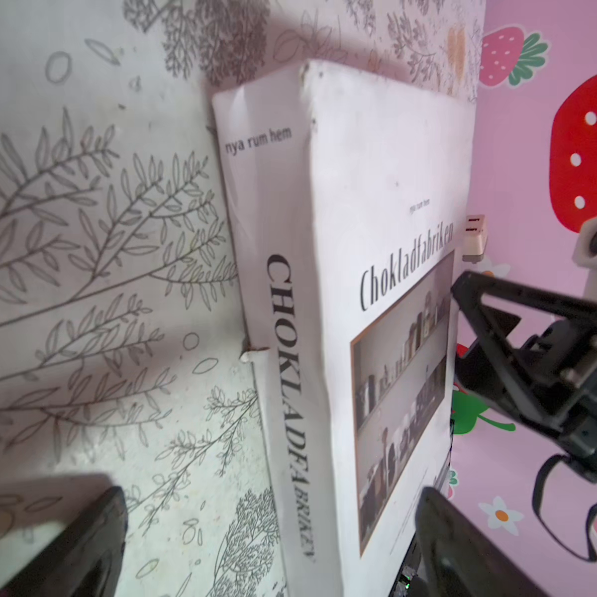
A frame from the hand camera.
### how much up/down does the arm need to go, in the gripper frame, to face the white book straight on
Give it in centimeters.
up 8.4 cm

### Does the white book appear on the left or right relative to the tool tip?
right

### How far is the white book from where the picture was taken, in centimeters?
approx. 10.0 cm

